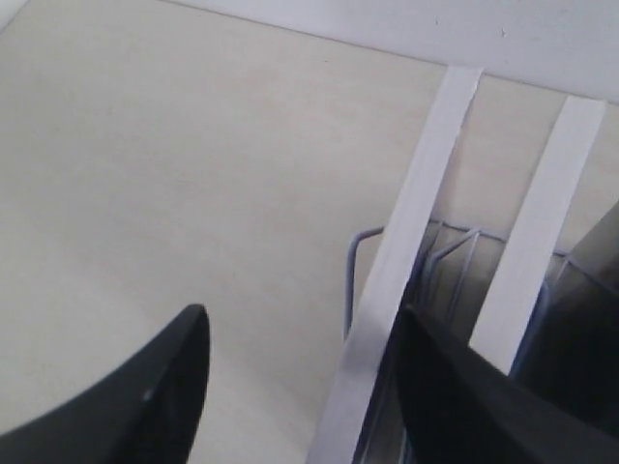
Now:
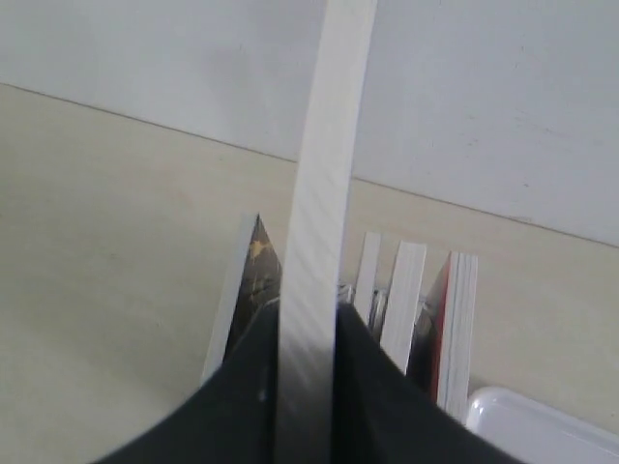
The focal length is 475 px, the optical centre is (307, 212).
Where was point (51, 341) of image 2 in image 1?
[106, 281]
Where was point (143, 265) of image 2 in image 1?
[220, 192]
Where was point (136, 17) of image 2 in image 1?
out of view
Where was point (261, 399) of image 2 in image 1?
on the gripper
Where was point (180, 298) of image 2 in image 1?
[266, 238]
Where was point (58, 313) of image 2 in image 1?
[116, 246]
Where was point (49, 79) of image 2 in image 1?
out of view
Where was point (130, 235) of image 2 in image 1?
[205, 153]
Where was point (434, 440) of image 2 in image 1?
on the gripper
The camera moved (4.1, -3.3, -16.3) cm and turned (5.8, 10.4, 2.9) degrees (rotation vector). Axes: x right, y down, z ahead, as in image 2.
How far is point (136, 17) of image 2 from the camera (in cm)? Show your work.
In image 1: out of view, so can't triangulate
Estimated depth ≈ 49.4 cm
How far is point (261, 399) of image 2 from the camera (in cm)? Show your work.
In image 1: it moves with the camera, so can't triangulate
Estimated depth ≈ 7.5 cm
